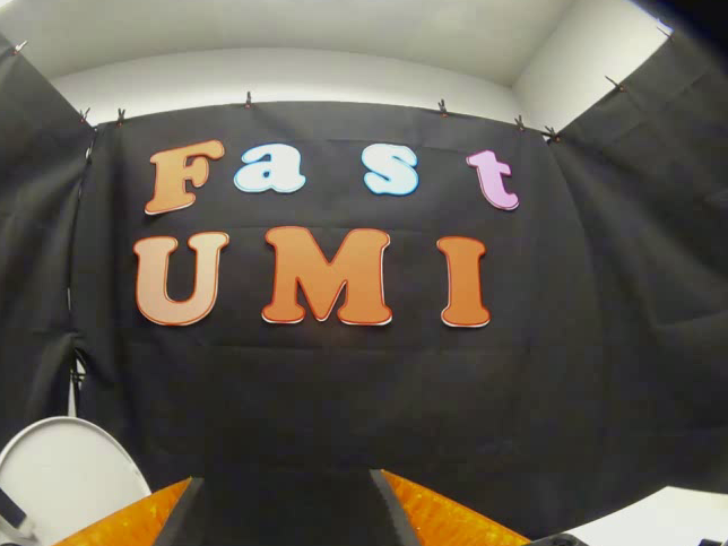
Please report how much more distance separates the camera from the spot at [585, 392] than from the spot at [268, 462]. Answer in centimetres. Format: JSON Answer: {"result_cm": 14.7}
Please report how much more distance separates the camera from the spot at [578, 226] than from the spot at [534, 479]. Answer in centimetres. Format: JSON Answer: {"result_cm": 33.7}
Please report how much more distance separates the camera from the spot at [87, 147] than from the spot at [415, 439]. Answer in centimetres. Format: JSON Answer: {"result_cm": 15.4}
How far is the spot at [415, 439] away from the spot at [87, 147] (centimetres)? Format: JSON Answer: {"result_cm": 181.5}
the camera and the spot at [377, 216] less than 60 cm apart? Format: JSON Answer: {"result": false}
